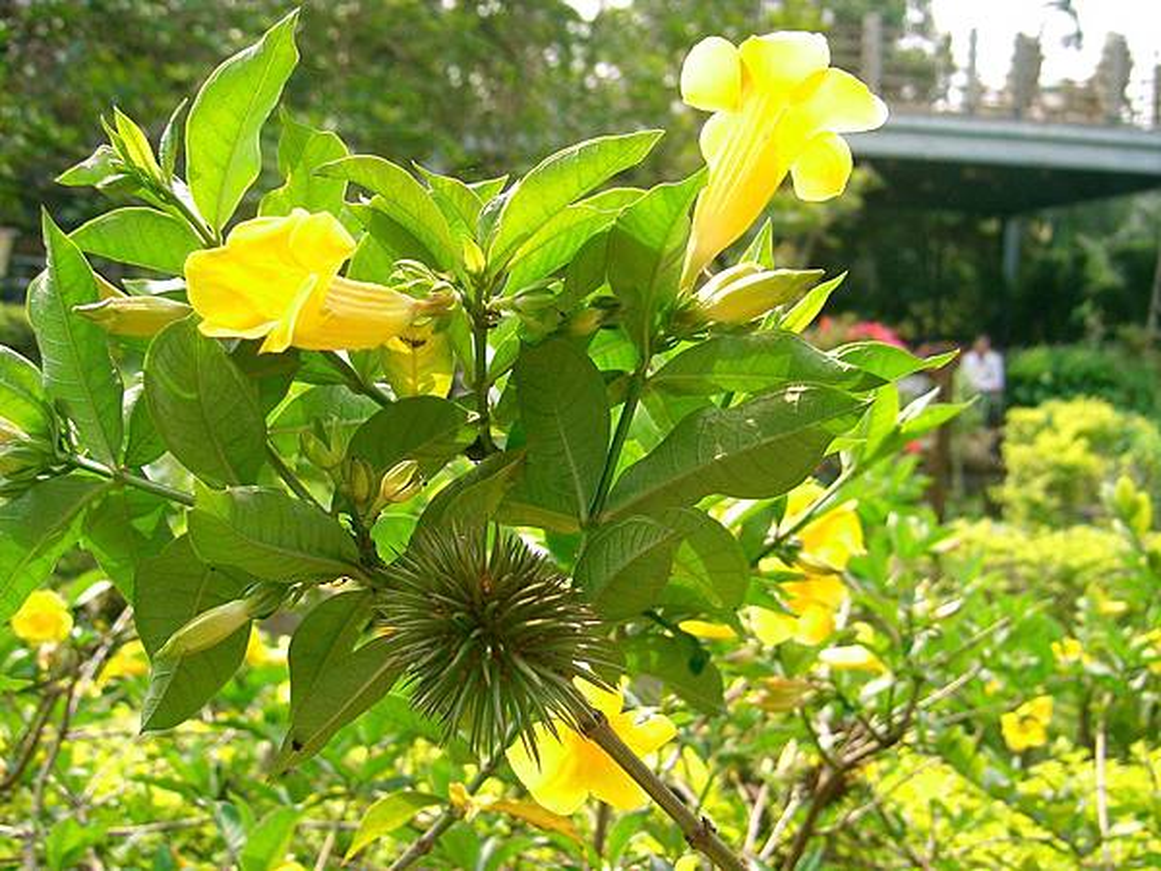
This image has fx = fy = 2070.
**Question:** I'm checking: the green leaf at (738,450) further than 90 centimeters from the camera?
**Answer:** No

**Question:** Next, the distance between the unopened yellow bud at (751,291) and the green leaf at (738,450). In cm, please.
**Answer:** Approximately 4.2 centimeters.

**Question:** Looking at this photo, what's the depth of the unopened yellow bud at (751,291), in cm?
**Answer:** Its depth is about 50.5 centimeters.

